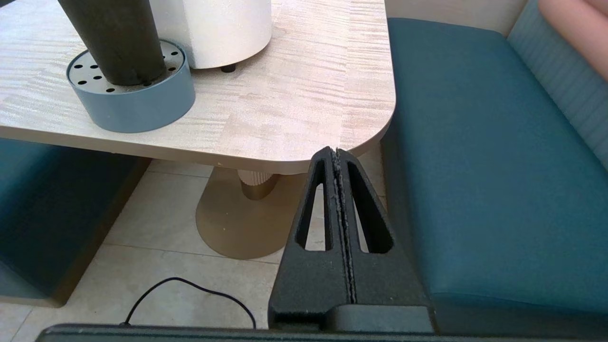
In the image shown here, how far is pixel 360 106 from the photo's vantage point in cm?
38.9

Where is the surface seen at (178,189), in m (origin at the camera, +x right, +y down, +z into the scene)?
(-0.483, 0.066, 1.154)

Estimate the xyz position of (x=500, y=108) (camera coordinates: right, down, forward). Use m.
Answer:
(0.574, -0.191, 0.914)

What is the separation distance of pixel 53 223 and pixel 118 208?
0.28 m

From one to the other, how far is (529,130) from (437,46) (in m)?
0.47

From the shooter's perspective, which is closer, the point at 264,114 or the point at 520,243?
the point at 264,114

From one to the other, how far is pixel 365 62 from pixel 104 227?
976 mm

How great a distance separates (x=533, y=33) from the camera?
1140 millimetres

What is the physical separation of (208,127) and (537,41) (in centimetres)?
129.2

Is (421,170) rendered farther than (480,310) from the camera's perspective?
Yes

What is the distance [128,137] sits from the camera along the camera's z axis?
0.33 metres

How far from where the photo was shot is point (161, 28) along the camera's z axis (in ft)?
1.19

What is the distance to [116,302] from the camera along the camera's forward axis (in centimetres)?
89.2

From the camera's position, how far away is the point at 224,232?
103.9 centimetres

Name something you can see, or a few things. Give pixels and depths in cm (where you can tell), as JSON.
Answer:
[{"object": "dark tapered cup", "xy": [114, 40], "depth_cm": 27.6}, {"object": "cable", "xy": [200, 288]}, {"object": "round blue drip tray", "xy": [142, 106], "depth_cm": 31.4}]

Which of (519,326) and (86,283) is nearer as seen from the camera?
(519,326)

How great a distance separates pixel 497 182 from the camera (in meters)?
0.72

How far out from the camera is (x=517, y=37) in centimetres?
123.1
